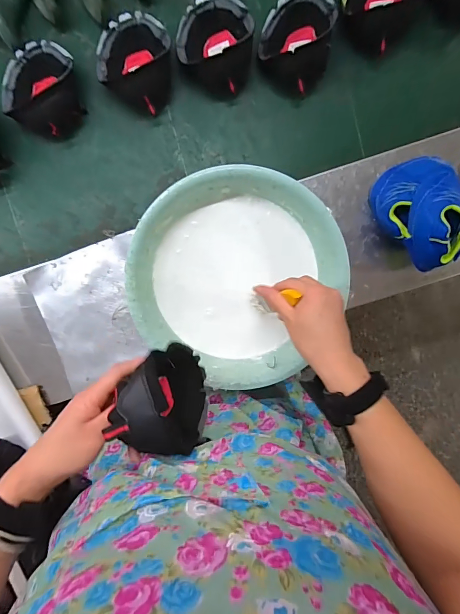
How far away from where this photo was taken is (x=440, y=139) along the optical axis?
0.596 meters

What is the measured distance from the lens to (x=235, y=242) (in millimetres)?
548

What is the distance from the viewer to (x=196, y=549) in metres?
0.187

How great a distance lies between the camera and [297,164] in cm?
61.8

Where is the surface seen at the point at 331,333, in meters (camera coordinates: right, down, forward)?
(0.108, 0.028, 0.378)

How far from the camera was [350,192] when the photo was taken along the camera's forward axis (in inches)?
23.87

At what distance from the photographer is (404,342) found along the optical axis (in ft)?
4.524

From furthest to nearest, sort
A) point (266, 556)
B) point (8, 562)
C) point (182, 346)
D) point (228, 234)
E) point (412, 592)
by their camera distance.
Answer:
point (228, 234) > point (182, 346) > point (8, 562) > point (412, 592) > point (266, 556)

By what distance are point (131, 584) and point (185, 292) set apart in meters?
0.416

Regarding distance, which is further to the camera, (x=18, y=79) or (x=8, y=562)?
(x=18, y=79)

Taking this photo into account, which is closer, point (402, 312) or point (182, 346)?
point (182, 346)

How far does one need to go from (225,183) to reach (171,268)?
15.1 centimetres

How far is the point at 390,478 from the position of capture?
33.6 centimetres

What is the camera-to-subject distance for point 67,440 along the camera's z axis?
31.9cm

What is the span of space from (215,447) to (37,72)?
2.070 ft

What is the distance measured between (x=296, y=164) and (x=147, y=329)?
1.263 feet

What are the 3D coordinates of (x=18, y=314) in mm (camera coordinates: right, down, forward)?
(-365, 12, 599)

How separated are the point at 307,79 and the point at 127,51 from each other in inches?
11.39

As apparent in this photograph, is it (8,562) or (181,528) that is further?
(8,562)

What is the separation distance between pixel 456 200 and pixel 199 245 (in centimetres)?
37.1

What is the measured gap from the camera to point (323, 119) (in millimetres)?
607

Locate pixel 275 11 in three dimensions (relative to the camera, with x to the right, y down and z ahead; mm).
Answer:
(73, -479, 570)

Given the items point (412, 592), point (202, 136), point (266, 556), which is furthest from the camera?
point (202, 136)
